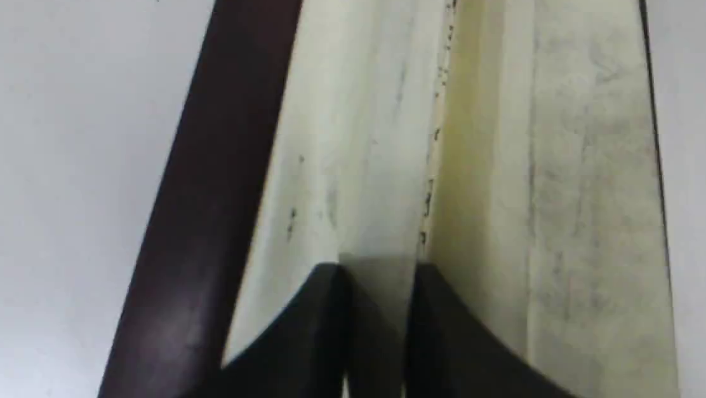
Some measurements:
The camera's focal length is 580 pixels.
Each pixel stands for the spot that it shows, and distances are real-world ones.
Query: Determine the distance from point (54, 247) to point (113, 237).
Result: 1.6 centimetres
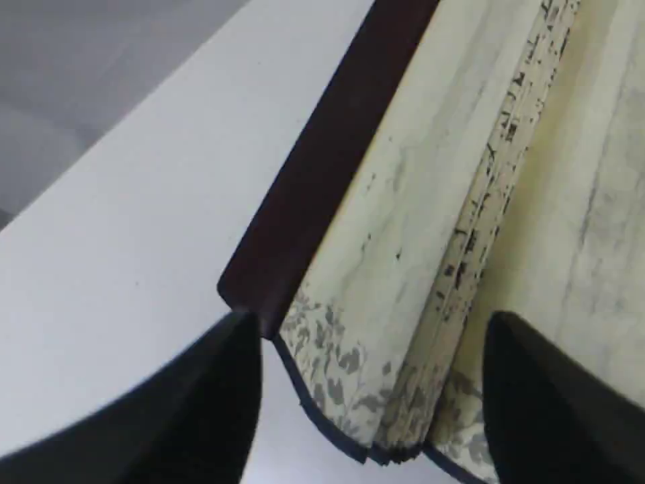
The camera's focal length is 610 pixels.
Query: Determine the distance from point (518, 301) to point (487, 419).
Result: 5.9 centimetres
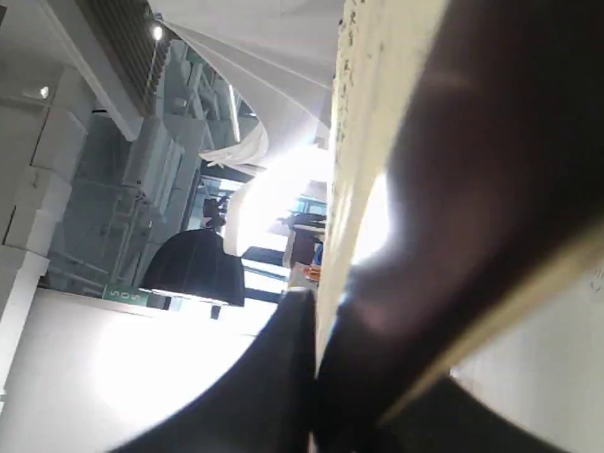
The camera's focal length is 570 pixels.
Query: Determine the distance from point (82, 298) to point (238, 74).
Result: 317.1 centimetres
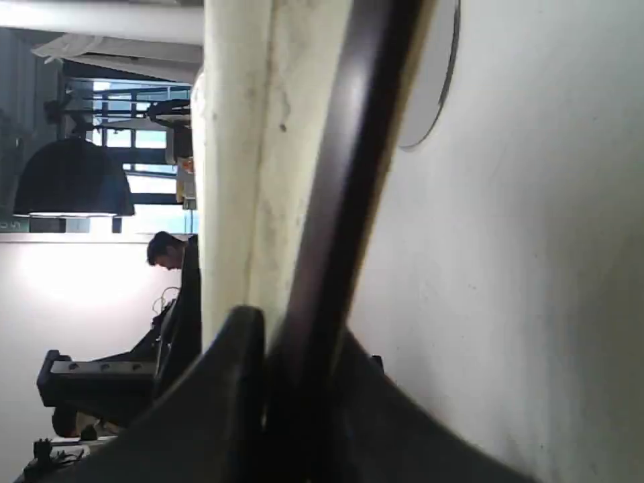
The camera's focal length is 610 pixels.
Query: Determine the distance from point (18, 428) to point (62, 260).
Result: 113.2 centimetres
